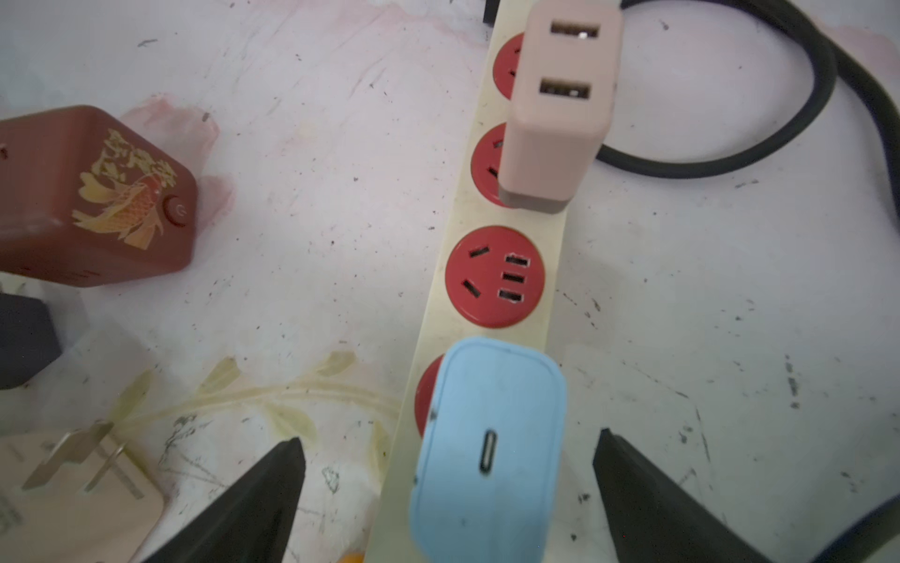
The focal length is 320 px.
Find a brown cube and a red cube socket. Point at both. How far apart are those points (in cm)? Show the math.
Brown cube: pixel (98, 198), depth: about 12.6 cm
Red cube socket: pixel (495, 264), depth: about 11.7 cm
Difference in the image plane: about 16.0 cm
Depth difference = 12.6 - 11.7 = 0.9 cm
Total distance = sqrt(difference in the image plane^2 + depth difference^2) = sqrt(16.0^2 + 0.9^2) = 16.0 cm
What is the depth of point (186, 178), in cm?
17.0
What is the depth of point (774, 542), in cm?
11.7
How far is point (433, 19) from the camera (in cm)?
19.7
